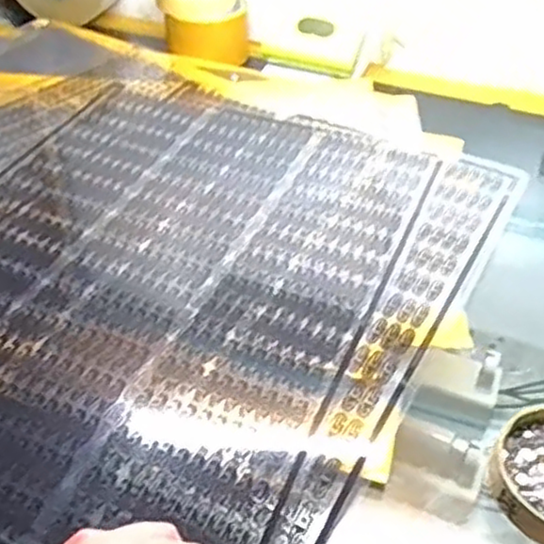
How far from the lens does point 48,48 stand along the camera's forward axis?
2.638ft

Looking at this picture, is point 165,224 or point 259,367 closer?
point 259,367

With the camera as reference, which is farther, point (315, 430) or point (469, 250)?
point (469, 250)

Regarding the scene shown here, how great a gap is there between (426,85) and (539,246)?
8.36 inches

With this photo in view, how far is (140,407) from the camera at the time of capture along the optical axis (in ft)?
1.391

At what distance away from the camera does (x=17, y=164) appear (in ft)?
2.045

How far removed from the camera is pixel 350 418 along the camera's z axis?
0.415 metres

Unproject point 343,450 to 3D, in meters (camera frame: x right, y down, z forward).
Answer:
(0.041, 0.103, 0.400)

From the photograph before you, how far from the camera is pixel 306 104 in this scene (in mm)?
693

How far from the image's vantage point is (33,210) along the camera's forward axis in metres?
0.570

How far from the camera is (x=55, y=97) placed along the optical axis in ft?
2.338

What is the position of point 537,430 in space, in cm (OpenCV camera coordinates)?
(16.0, 9.5, 41.5)

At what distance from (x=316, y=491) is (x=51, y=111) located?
0.480 meters

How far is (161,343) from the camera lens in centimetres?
46.0

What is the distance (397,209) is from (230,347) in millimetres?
198

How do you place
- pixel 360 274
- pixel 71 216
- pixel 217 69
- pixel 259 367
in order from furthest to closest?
pixel 217 69, pixel 71 216, pixel 360 274, pixel 259 367

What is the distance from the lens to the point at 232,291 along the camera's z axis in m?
0.497

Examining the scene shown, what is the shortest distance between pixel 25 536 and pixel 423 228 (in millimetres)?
356

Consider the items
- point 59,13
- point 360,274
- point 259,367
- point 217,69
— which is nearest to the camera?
point 259,367

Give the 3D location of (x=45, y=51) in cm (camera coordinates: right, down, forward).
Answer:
(-25.3, -24.6, 80.2)

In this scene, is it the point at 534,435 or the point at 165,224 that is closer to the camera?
the point at 534,435

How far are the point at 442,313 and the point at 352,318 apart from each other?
0.063m

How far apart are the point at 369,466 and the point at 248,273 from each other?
0.177 meters
